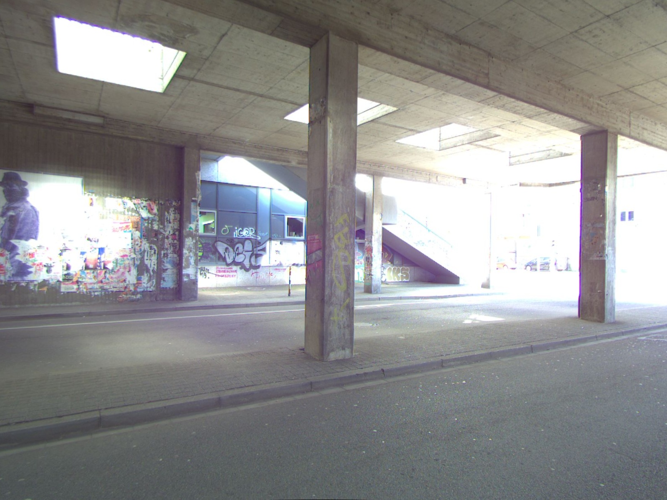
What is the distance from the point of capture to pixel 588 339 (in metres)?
7.25

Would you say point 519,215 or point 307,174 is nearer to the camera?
point 307,174

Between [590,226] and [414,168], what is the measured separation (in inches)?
343

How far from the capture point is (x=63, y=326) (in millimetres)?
7867

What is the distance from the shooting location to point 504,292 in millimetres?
16951

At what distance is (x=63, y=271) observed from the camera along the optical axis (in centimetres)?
1068

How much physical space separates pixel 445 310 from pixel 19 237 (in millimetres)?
10976

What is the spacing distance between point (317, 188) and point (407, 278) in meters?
16.3

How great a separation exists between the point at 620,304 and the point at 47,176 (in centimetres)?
1659

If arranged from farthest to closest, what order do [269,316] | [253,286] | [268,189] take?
[268,189] → [253,286] → [269,316]

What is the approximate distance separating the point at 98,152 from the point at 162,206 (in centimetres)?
211

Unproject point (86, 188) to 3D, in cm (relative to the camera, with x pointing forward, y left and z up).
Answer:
(1099, 669, 162)

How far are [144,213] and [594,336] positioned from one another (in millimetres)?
11293

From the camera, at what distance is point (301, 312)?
220 inches

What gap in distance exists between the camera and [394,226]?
18955 millimetres

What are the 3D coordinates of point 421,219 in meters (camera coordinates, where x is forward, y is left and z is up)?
(22.45, -4.76, 1.57)

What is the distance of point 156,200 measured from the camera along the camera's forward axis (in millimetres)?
11950

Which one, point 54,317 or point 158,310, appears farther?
point 158,310

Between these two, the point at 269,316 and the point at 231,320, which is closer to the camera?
the point at 231,320

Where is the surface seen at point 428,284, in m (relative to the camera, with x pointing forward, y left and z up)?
(18.84, -4.34, -1.52)

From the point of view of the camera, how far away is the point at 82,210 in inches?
429

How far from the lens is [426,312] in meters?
10.4

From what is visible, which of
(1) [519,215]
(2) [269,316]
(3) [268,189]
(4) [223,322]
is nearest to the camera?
(4) [223,322]
